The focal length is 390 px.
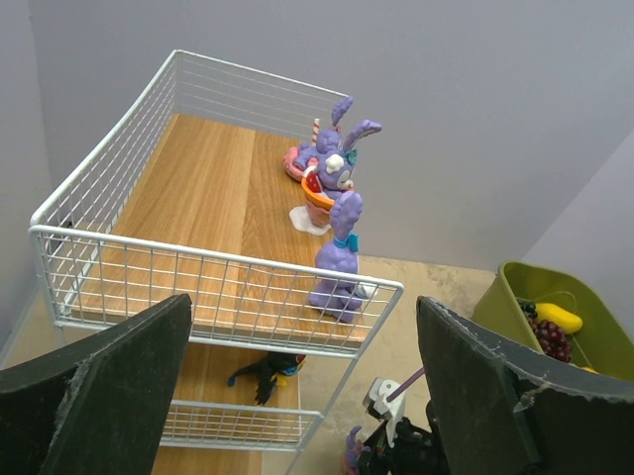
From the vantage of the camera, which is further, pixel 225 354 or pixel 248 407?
pixel 225 354

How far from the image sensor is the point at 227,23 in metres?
0.612

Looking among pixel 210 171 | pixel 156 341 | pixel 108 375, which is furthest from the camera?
pixel 210 171

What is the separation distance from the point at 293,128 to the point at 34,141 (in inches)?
17.62

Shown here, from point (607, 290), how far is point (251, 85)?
0.915m

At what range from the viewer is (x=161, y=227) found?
0.967 feet

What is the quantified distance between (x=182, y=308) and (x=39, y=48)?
2.257 ft

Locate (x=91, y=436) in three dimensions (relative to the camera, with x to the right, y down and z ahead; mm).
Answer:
(-51, 43, 83)

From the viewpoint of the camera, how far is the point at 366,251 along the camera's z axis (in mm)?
1020

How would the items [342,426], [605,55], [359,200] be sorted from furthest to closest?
1. [605,55]
2. [342,426]
3. [359,200]

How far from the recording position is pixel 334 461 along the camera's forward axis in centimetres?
61.2

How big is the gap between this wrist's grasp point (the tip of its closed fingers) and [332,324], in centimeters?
12.8

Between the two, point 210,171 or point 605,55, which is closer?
point 210,171

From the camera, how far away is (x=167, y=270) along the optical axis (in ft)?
0.855

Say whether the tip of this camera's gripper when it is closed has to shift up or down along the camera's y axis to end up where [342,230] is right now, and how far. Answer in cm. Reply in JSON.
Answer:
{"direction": "up", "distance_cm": 3.1}

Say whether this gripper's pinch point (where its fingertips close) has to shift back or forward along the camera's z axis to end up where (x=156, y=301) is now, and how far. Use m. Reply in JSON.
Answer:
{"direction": "forward", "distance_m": 0.091}

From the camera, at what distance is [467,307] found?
0.996m

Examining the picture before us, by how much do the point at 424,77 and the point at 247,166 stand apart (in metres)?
0.482

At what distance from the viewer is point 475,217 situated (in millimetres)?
993

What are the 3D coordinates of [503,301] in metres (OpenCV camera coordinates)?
(0.390, 0.131, 0.831)

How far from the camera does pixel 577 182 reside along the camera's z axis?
37.99 inches

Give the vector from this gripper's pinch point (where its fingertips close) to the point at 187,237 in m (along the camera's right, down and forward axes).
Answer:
(-0.095, -0.027, 0.146)

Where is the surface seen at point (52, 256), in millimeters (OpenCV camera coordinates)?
(-139, 8, 196)

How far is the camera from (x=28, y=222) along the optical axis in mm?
660

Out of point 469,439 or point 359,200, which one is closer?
point 469,439

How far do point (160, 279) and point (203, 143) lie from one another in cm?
19.8

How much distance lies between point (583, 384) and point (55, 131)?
33.20 inches
